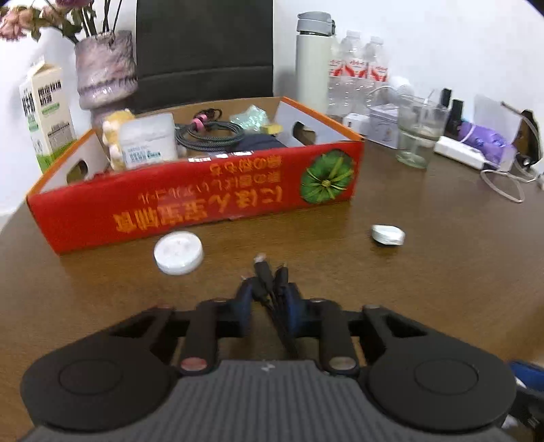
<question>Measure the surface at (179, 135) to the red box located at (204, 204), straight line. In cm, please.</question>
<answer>14 centimetres</answer>
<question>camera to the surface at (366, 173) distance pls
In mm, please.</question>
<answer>321 millimetres</answer>
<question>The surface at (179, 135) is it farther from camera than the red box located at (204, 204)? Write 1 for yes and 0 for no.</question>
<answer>1</answer>
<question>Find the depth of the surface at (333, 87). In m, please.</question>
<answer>0.50 metres</answer>
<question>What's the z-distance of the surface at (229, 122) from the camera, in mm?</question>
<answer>333 millimetres</answer>
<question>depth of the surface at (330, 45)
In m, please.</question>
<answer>0.36 metres</answer>
